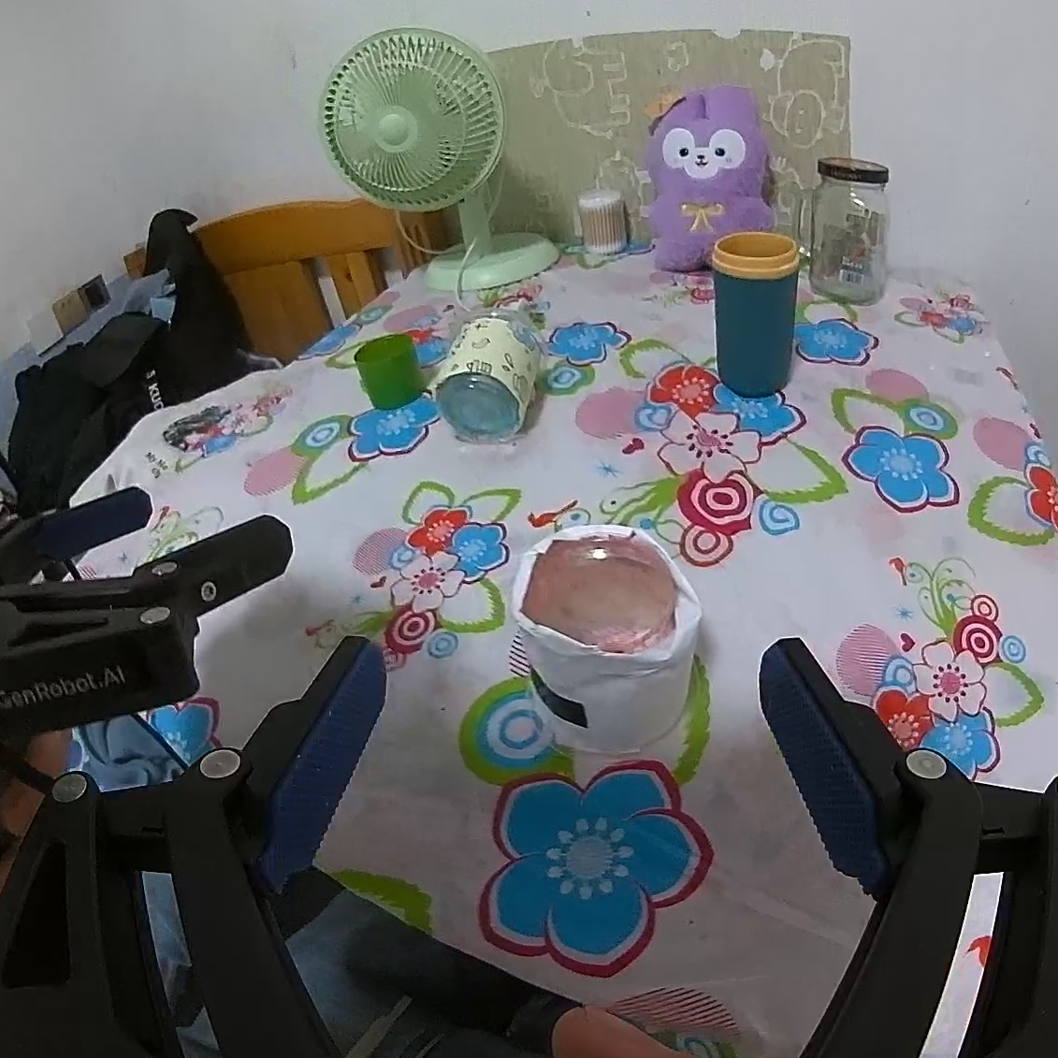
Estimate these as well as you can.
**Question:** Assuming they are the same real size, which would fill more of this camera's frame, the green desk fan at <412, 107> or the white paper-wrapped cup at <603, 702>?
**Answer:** the white paper-wrapped cup

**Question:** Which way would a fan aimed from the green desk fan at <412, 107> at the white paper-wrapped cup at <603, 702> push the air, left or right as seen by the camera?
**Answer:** right

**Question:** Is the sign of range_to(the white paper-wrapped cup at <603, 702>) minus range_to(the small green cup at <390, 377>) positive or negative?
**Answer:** negative

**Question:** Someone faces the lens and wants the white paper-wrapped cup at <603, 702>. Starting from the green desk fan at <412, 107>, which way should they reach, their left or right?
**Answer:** left

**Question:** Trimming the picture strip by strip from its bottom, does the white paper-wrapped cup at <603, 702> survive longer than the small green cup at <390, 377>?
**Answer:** no

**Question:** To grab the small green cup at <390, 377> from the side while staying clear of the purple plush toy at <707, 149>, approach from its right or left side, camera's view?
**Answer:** left

